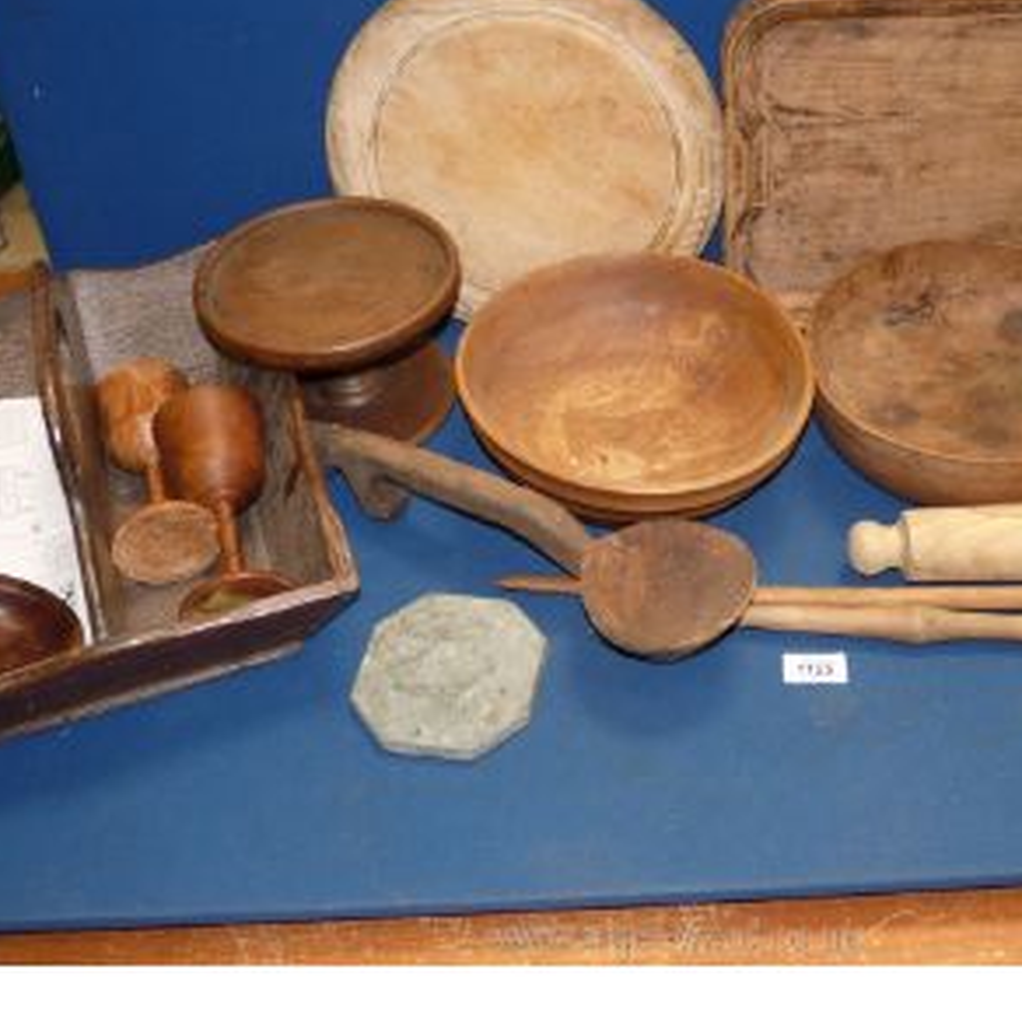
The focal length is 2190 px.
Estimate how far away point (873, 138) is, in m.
1.716
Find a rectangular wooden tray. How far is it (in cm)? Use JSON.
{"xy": [995, 120], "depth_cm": 171.3}
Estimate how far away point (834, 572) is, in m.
1.615
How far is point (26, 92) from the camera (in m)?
1.689
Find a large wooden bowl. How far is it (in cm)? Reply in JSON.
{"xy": [635, 383], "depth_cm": 167.8}
